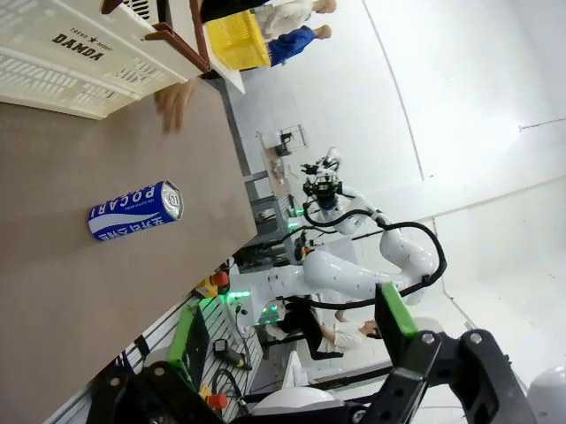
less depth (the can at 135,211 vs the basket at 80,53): the basket
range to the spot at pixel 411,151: 426.4 cm
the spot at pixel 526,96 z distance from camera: 361.8 cm
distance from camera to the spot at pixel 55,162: 34.1 cm
